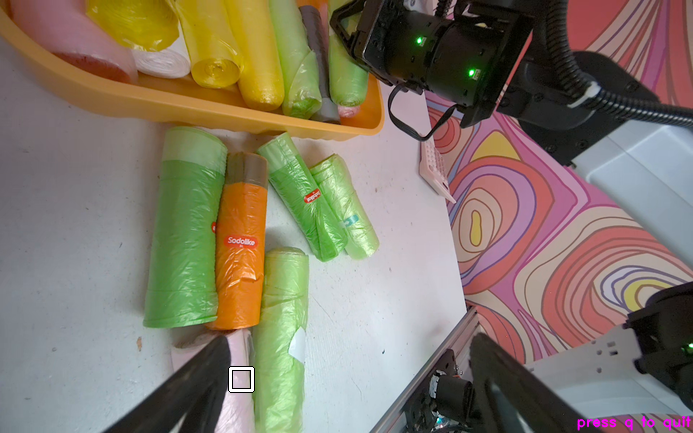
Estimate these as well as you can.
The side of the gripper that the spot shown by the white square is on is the left.
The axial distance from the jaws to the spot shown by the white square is 5.3cm.
